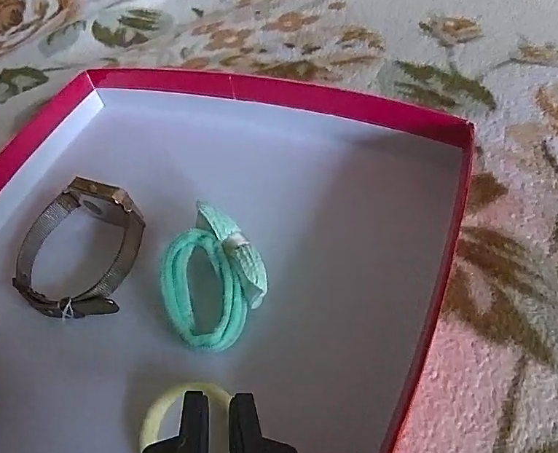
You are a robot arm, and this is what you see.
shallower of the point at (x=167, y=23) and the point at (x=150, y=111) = point at (x=150, y=111)
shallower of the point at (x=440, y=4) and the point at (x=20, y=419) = point at (x=20, y=419)
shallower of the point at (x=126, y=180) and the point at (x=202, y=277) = point at (x=202, y=277)
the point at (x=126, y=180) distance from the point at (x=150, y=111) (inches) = 2
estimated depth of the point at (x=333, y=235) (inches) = 7
